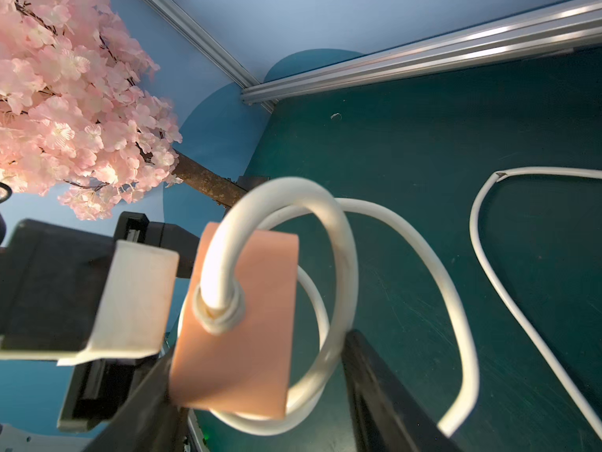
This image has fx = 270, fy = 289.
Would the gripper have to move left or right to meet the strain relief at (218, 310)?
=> I'm going with left.
